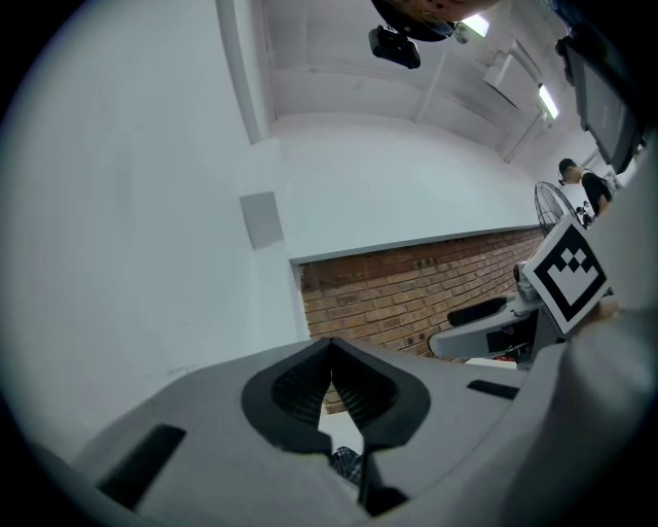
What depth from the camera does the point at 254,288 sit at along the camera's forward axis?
0.595 metres

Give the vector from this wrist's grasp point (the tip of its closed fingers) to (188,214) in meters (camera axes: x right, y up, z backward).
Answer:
(-0.326, 0.158, -0.161)

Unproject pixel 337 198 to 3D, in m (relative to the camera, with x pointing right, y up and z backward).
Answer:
(0.052, 0.364, -0.859)

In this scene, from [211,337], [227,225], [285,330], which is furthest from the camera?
[285,330]

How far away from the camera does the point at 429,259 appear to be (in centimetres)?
91.6

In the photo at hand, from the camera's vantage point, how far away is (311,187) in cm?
87.9

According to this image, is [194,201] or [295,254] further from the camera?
[295,254]

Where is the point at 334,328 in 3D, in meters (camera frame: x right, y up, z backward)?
(0.030, -0.347, -0.745)

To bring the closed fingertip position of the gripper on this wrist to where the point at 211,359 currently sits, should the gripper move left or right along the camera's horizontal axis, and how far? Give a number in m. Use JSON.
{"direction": "left", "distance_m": 0.264}

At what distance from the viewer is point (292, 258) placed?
2.354 ft

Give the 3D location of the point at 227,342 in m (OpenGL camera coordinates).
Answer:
(-0.266, -0.215, -0.337)

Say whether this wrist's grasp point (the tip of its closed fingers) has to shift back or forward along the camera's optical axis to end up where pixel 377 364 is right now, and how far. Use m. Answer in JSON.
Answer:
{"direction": "back", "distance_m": 0.042}

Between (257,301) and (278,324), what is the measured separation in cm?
12.8

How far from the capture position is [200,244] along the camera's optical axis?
313 millimetres

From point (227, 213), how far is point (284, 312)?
0.420 meters

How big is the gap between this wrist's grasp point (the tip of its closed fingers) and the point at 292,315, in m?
0.508

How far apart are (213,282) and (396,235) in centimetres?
82.5

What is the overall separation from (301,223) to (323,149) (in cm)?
73.2

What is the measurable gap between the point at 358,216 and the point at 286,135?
3.558 ft

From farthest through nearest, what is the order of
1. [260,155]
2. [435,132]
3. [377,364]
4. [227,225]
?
[435,132], [260,155], [227,225], [377,364]

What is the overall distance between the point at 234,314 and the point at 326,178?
2.939 feet

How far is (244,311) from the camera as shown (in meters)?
0.478

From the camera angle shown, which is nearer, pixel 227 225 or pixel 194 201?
pixel 194 201

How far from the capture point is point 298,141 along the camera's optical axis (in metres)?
1.092

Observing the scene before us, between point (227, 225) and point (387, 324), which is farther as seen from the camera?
point (387, 324)

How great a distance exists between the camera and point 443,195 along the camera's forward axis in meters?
0.959

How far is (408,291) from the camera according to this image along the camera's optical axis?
0.831 meters
